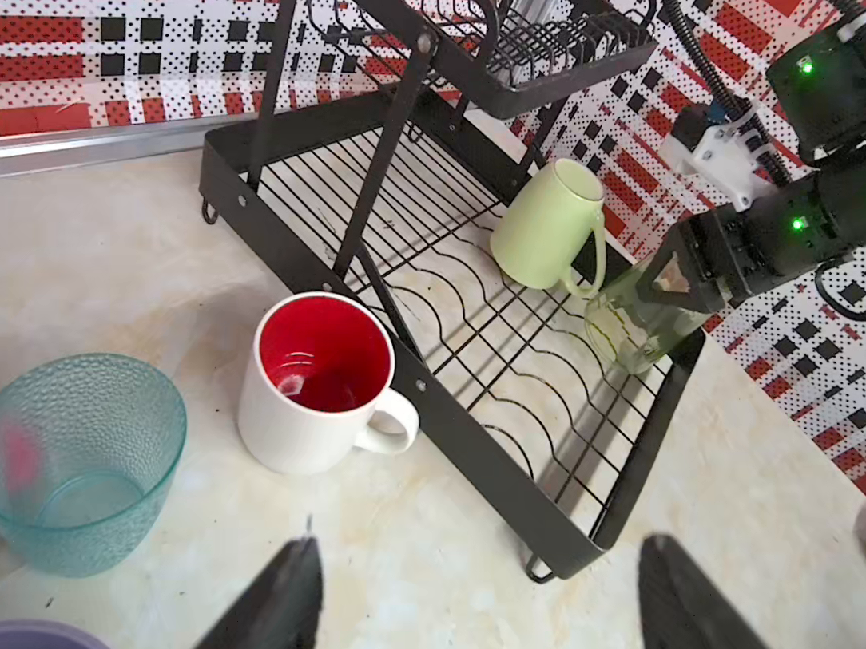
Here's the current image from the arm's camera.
Prompt: A curtain is lowered over the photo from its top edge. Which of the translucent green tumbler or the teal cup gets covered first?
Response: the translucent green tumbler

Prompt: Does the teal cup fall short of being as far from the camera as the pale-green mug at column 545, row 227?
Response: yes

Prompt: If I put my fingers on the left side of the translucent green tumbler, from the camera's view, are they between the translucent green tumbler and the teal cup?
Response: yes

Prompt: Compared with the pale-green mug at column 545, row 227, does the teal cup need the focus ring turned more toward infinity?
Response: no

Prompt: Which side of the frame, left or right, is free of the teal cup?
Response: right

Prompt: If the pale-green mug at column 545, row 227 were pushed farther away from the gripper in the camera view, which side of the gripper would it end up on, left or right?
Response: right

